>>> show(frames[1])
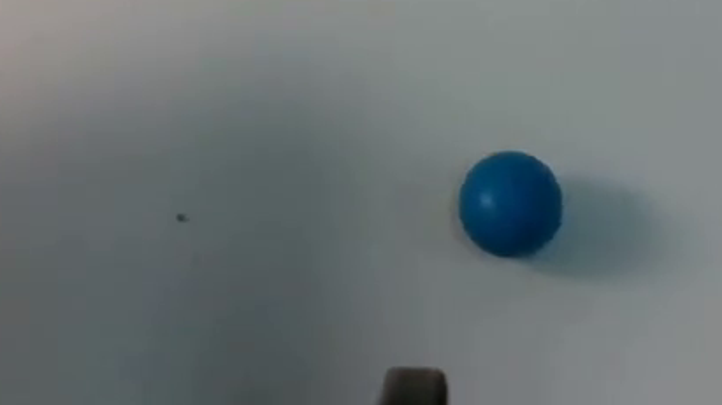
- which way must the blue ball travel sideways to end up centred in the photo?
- Left
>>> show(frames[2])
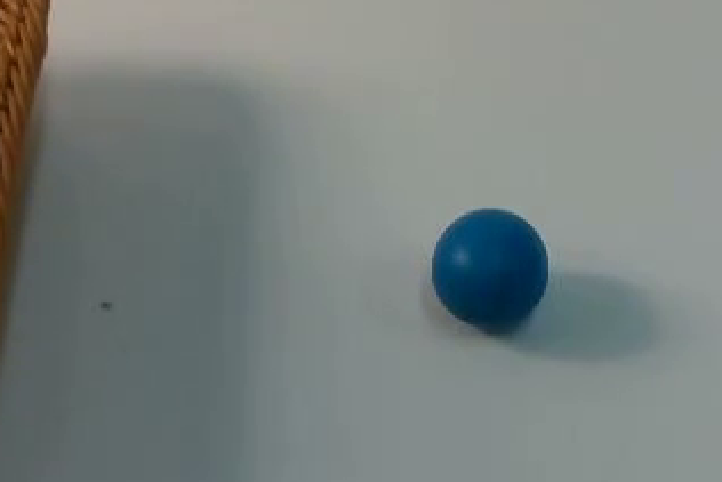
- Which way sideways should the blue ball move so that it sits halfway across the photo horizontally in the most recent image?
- Left
